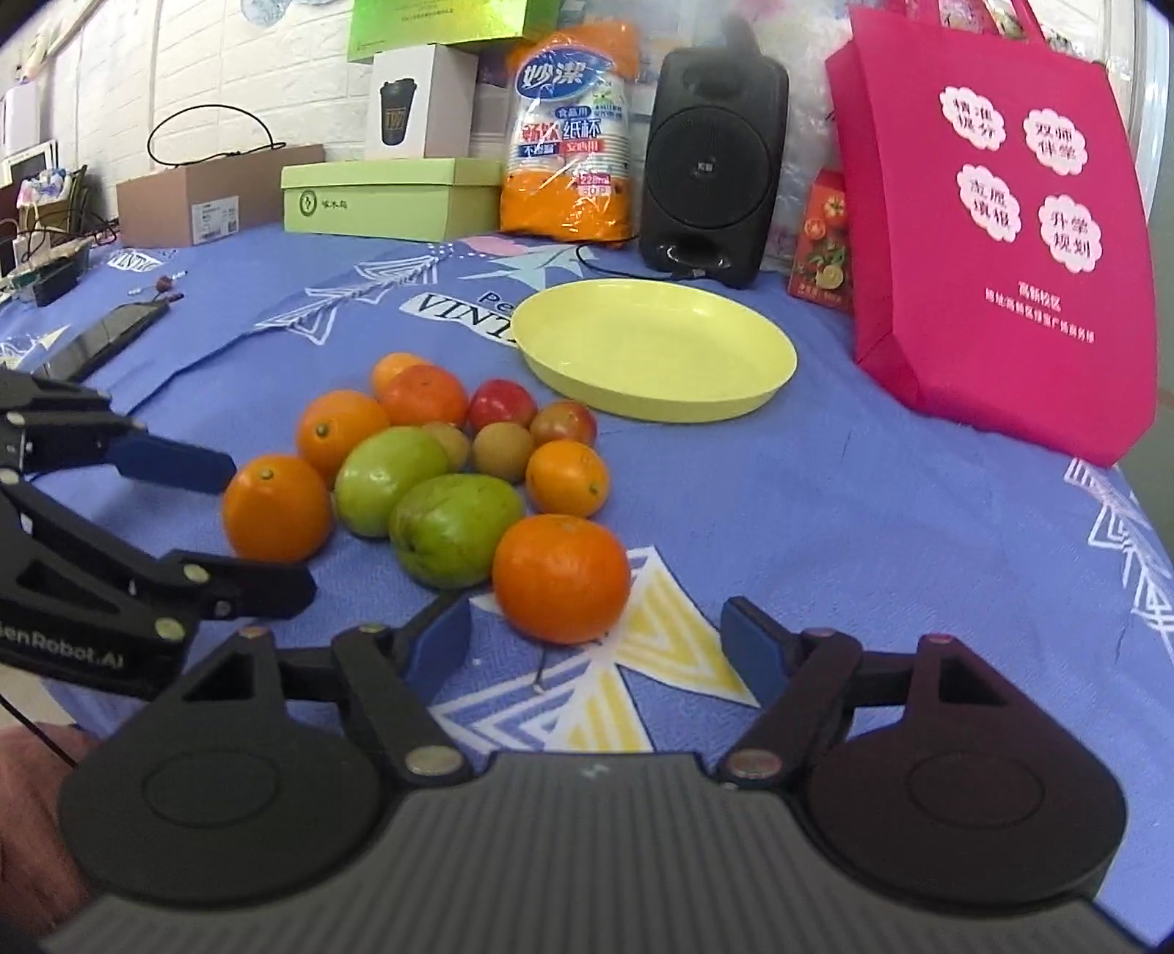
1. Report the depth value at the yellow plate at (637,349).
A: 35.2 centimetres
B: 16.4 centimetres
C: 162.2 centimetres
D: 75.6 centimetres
A
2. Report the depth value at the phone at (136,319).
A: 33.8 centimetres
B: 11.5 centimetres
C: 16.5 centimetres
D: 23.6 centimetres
A
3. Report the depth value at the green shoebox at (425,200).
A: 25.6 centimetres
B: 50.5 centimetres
B
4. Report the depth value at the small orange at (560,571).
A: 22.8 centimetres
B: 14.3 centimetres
B
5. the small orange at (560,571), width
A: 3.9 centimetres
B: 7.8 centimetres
A
